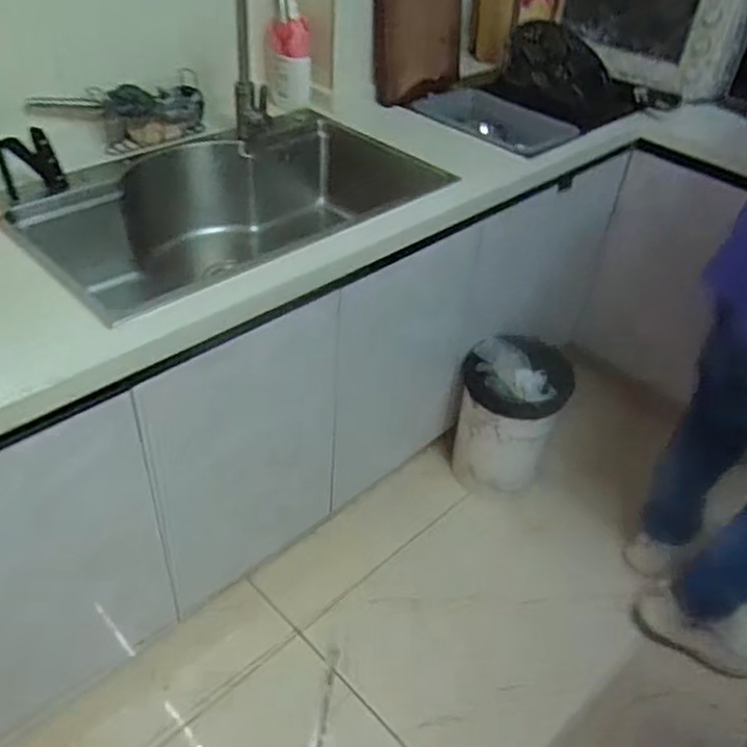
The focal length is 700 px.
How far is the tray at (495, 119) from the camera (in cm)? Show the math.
Edges: (410, 106), (579, 135)
Real size ≈ 42.5 cm
Size in the image = √((579 − 410)² + (135 − 106)²) = 171 px
Distance = focal length × real size / size in the image = 700 × 42.5 / 171 = 174.0 cm
